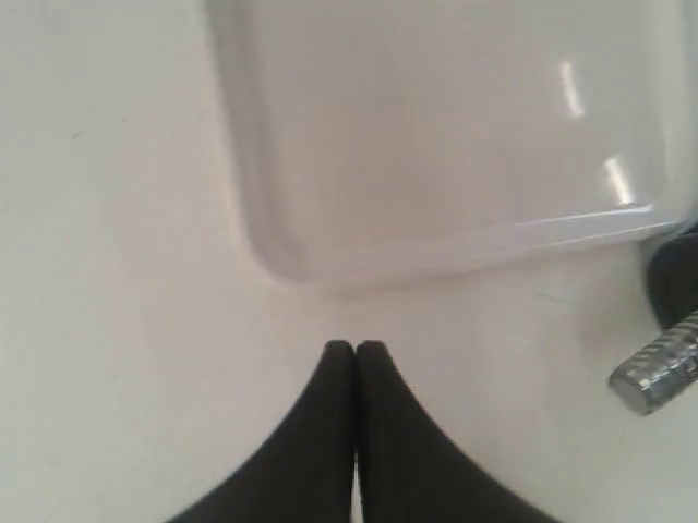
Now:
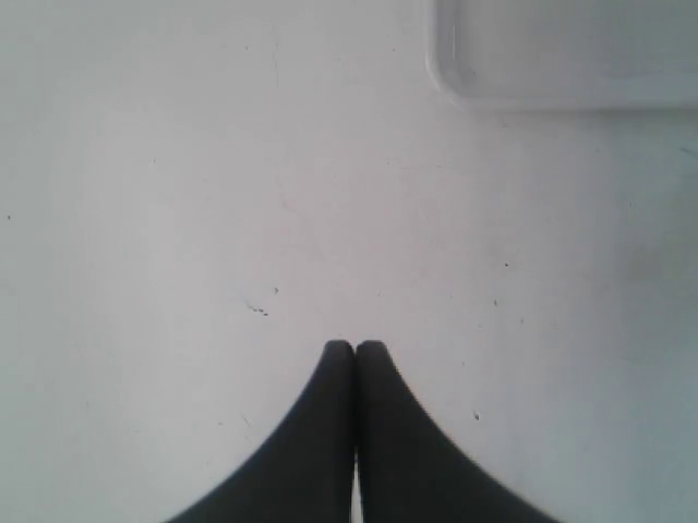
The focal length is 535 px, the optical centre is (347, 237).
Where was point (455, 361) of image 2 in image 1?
out of view
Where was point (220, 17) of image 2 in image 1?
out of view
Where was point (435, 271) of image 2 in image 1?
hidden
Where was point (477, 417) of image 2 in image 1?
out of view
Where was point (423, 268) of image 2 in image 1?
hidden
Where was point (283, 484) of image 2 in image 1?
on the gripper
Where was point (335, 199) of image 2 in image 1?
[138, 432]
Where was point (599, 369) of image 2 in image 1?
out of view
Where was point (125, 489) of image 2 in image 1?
out of view
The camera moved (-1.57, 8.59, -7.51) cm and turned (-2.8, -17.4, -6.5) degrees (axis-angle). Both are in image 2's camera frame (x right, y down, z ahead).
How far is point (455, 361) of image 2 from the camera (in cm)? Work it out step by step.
In image 1: out of view, so can't triangulate
Depth by eye ~ 33.7 cm
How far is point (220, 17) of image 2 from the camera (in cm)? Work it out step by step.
In image 1: out of view, so can't triangulate
Depth by eye ~ 30.6 cm
